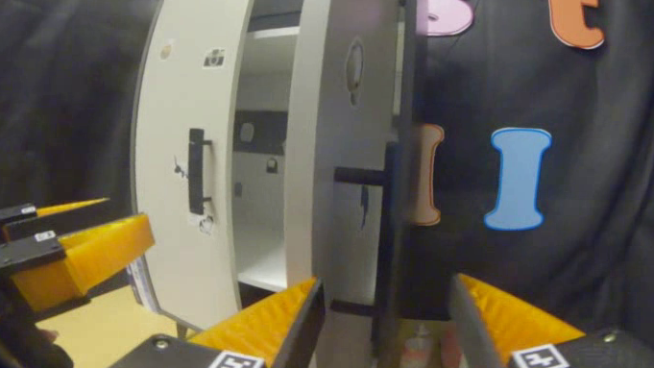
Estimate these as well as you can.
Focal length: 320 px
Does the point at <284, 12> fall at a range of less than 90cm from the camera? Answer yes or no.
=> Yes.
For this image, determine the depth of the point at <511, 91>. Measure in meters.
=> It's 0.648m away.
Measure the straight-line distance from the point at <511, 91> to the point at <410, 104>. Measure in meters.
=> I get 0.504m.
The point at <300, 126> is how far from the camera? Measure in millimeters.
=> Looks like 147mm.
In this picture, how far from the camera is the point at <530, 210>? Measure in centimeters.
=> 68.0cm or so.
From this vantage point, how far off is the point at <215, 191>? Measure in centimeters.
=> It's roughly 47.1cm from the lens.
